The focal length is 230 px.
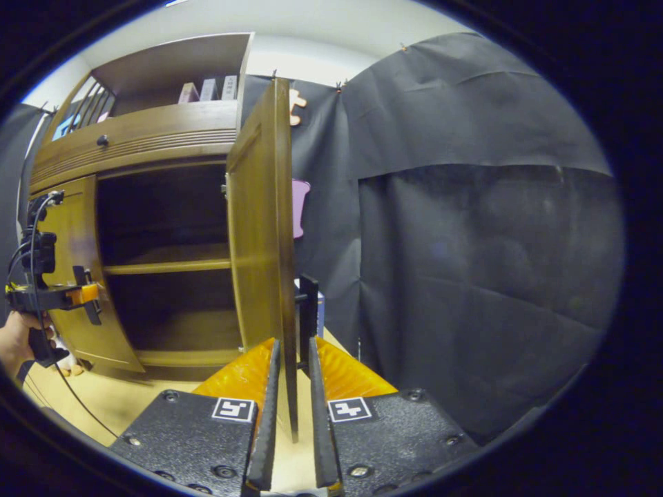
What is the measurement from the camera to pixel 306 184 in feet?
3.624

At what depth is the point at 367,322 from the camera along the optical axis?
118.4cm

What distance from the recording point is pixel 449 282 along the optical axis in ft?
2.160

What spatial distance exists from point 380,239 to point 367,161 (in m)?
0.446

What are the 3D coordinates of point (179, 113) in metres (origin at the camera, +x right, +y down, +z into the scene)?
(-0.200, -0.222, 0.200)

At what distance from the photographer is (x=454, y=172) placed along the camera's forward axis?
0.580 metres

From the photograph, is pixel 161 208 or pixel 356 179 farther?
pixel 356 179

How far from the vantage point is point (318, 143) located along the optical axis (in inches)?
43.68

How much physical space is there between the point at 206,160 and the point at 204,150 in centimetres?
1.7

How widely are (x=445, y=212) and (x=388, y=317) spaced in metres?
0.612

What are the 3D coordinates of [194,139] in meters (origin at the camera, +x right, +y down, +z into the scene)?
(-0.168, -0.163, 0.213)

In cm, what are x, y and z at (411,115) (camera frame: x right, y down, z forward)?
(33.4, -57.2, 67.2)

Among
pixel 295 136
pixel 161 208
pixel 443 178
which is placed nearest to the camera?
pixel 161 208

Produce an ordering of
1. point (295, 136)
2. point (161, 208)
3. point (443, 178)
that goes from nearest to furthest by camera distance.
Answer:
point (161, 208), point (443, 178), point (295, 136)

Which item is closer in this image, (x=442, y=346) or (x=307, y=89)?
(x=442, y=346)

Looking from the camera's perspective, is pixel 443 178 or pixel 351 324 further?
pixel 351 324

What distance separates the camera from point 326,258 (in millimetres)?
1203

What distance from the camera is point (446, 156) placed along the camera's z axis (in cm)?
59.0

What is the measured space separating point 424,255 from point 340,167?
0.729 m

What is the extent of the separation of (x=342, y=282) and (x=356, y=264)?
137 mm

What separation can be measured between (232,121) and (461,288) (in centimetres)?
74.3

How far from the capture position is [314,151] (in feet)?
3.634

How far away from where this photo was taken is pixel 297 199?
1097 mm
